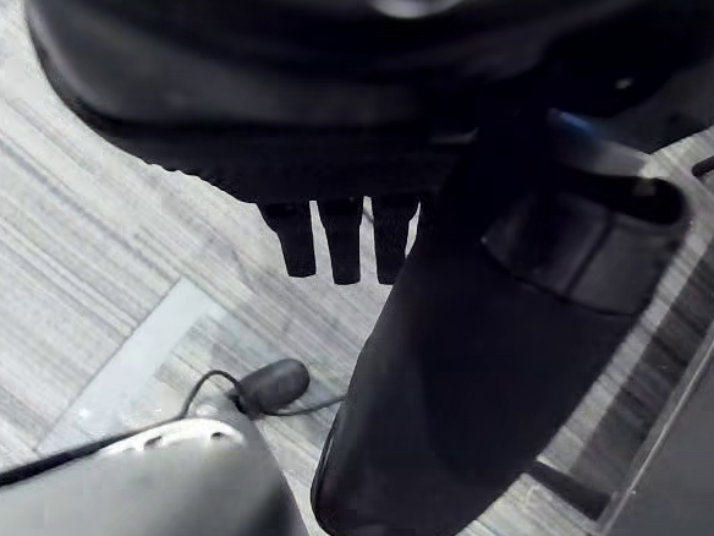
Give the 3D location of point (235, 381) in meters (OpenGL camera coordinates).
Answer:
(-0.200, -0.188, -0.612)

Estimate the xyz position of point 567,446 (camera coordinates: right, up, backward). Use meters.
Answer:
(0.390, -0.329, -0.648)

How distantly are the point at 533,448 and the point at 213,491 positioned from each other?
172 mm

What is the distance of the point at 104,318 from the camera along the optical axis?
1.954 ft

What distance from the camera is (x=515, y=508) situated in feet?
2.12

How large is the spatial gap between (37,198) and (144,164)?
16.5cm

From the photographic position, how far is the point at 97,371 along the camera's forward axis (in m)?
0.59

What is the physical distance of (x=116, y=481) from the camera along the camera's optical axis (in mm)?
167

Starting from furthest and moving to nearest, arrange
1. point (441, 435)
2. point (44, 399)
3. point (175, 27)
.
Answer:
point (44, 399), point (441, 435), point (175, 27)

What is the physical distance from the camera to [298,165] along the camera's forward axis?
0.218ft

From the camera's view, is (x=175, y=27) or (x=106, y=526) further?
(x=106, y=526)

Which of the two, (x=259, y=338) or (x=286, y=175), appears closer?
(x=286, y=175)

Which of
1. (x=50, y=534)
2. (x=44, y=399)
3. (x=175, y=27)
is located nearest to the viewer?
(x=175, y=27)

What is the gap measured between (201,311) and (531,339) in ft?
2.08

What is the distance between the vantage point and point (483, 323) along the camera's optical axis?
0.05 m

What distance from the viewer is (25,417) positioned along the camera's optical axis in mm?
567

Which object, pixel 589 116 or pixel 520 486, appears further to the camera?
pixel 520 486

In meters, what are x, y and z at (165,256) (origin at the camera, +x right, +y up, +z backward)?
(-0.307, 0.017, -0.617)

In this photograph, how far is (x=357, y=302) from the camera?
65.5 centimetres

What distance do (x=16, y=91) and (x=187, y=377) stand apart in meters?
0.53

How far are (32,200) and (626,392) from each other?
3.545ft

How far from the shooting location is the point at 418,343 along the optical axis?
0.193 feet

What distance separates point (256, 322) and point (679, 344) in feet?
2.72
